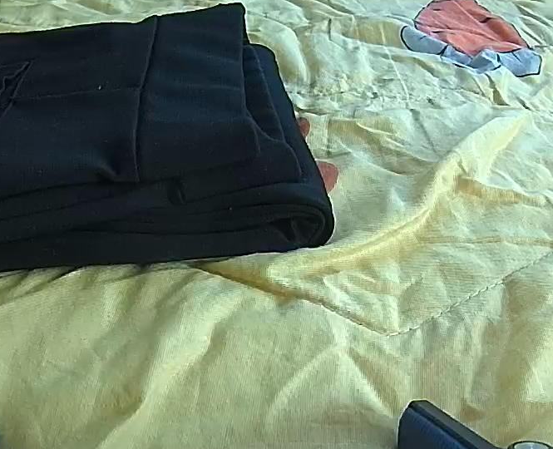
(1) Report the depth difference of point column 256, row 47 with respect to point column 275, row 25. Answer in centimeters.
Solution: -6.3 cm
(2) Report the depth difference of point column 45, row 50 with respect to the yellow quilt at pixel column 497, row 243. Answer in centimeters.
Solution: 6.0 cm
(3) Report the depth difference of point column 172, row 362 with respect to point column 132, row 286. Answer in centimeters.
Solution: -2.6 cm
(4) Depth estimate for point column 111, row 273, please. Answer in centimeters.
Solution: 19.1 cm
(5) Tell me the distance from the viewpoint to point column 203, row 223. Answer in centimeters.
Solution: 20.4 cm
